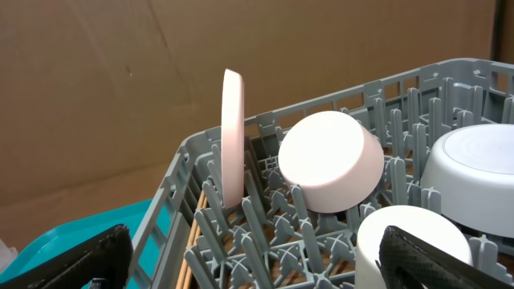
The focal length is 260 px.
> please estimate depth for the pink plate at <233, 103>
(in cm)
It's roughly 27cm from the lens.
> Is the closest approach of the TCP's axis to the pink plate at <233, 103> within 1cm?
No.
